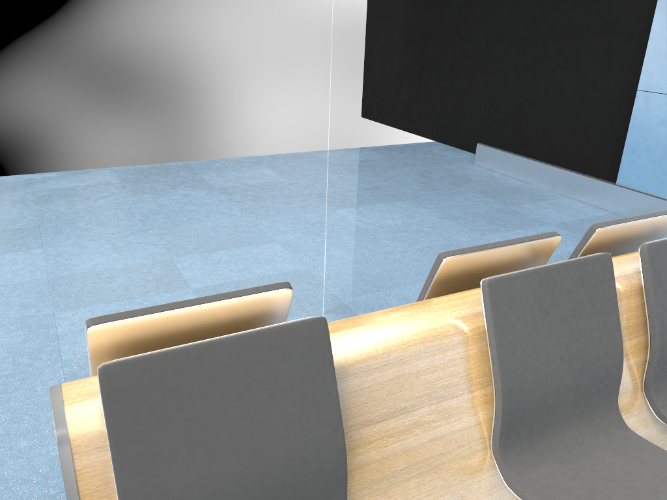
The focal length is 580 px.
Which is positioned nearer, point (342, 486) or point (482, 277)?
point (342, 486)

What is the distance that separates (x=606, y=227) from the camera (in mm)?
1978

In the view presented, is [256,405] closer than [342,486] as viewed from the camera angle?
Yes

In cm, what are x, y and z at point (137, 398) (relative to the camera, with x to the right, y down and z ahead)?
(-38, 29, 113)

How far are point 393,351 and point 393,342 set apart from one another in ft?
0.08

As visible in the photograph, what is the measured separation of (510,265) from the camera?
73.7 inches

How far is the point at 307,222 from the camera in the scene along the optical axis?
4.54 meters

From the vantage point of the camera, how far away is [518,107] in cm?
634

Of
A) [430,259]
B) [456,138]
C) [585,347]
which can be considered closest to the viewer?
[585,347]

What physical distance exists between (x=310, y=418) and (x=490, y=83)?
20.1 feet

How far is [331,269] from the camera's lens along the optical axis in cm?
373

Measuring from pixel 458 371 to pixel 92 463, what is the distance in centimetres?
92

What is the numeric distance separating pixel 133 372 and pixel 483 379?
942 mm

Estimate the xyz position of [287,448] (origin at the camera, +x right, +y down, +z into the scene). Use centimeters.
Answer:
(-10, 43, 126)

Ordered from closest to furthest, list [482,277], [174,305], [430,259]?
[174,305] < [482,277] < [430,259]

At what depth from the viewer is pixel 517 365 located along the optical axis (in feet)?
5.12

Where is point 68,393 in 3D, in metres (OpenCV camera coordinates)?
(-0.55, 0.30, 1.19)

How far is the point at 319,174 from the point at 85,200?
225cm

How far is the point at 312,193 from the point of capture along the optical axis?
17.4 ft

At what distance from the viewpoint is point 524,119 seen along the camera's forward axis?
247 inches

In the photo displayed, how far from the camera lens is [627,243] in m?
2.15

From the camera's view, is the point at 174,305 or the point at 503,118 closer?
the point at 174,305

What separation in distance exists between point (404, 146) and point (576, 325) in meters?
5.85
